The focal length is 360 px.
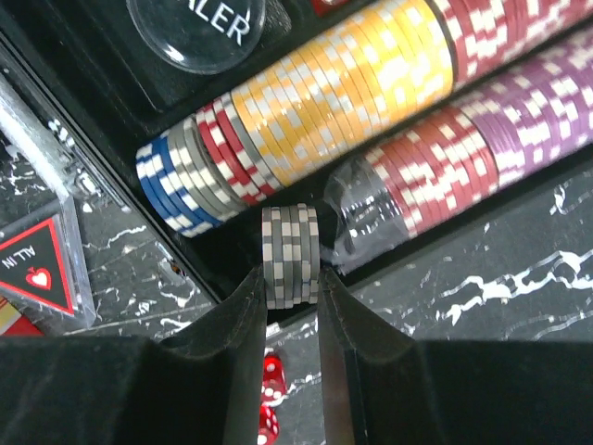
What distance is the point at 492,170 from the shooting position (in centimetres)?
12.9

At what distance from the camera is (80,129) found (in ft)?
0.399

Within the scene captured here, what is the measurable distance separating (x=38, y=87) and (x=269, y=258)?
0.092 metres

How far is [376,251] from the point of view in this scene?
146mm

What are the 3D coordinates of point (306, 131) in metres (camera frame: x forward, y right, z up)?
(0.118, 0.003, 0.031)

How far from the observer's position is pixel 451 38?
0.110 metres

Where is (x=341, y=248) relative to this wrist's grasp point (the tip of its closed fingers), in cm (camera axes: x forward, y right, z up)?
(0.1, 2.0, 1.0)

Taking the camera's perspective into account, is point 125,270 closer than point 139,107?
No

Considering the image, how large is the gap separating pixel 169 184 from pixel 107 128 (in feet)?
0.092

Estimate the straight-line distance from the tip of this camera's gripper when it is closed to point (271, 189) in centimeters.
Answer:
3.9

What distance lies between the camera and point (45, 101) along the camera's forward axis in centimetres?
11.6

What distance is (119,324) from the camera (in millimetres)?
198

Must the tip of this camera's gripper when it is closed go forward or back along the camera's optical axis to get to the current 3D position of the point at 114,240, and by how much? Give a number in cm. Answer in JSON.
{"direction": "forward", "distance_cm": 2.9}

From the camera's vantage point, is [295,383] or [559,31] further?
[295,383]

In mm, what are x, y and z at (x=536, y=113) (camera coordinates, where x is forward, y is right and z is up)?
(123, 82, 39)

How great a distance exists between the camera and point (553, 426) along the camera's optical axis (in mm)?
29

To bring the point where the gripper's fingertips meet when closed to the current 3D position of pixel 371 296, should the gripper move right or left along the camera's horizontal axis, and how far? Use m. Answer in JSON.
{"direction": "right", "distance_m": 0.043}

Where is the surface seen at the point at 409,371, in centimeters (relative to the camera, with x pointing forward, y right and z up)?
(4.1, 1.3, -1.7)

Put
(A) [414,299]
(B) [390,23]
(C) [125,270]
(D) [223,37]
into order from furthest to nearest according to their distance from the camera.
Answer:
1. (A) [414,299]
2. (C) [125,270]
3. (D) [223,37]
4. (B) [390,23]

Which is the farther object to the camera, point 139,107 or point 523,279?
point 523,279

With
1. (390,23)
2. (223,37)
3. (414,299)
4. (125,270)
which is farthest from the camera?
(414,299)

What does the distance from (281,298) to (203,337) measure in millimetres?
61

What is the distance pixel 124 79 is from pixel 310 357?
0.572 feet

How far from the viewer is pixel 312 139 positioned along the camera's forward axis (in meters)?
0.121

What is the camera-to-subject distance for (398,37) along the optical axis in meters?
0.111

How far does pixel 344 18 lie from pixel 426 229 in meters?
0.083
